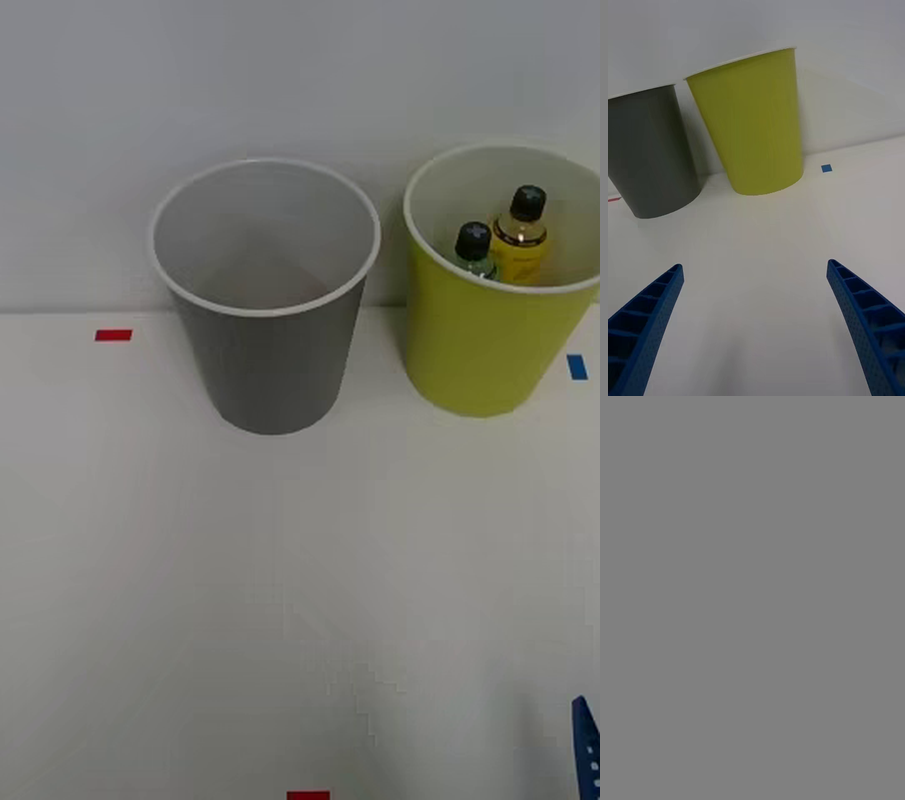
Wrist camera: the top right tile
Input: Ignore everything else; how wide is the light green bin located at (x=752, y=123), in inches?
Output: Probably around 6.6 inches.
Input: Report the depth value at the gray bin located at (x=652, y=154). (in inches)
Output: The gray bin located at (x=652, y=154) sits about 17.3 inches away.
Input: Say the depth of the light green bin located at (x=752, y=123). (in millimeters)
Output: The light green bin located at (x=752, y=123) sits about 405 millimeters away.
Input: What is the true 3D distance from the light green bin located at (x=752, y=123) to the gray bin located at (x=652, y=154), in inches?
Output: I'd say 7.6 inches.
